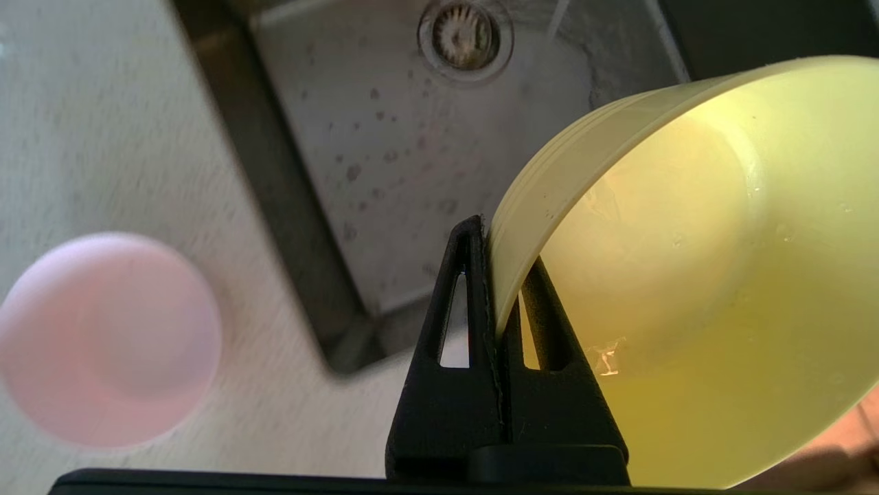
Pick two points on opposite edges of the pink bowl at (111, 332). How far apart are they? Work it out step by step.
True size ≈ 12.1 cm
Opposite edges: (111, 233), (111, 448)
Size in the image = 448 - 233 = 215 px
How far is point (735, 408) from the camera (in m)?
0.166
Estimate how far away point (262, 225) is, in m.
0.304
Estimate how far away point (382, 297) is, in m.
0.519
